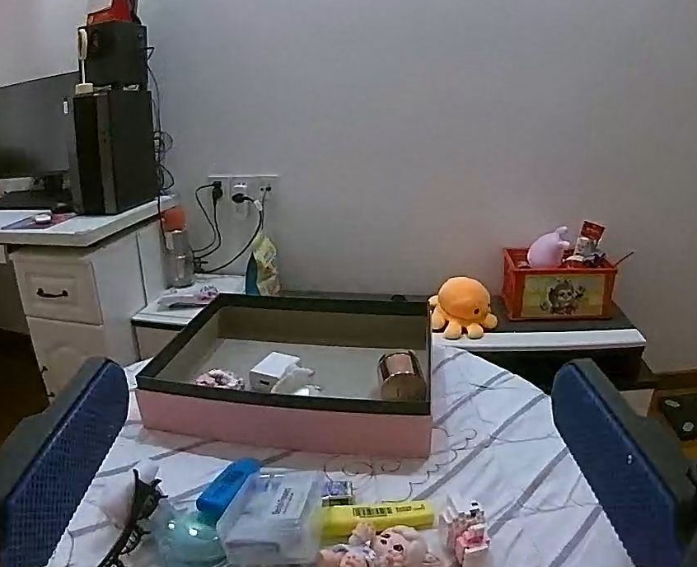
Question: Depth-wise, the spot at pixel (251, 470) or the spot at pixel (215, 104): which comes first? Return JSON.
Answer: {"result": "spot at pixel (251, 470)"}

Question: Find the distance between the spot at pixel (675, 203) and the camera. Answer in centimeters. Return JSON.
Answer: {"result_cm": 144}

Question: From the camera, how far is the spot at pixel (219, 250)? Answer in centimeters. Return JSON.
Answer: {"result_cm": 168}

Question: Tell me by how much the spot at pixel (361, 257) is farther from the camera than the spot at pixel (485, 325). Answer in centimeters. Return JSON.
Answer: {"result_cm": 28}

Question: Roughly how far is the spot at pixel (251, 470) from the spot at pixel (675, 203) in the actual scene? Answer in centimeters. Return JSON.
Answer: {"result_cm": 162}

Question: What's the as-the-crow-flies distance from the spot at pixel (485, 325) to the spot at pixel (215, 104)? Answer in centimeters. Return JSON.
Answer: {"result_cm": 108}

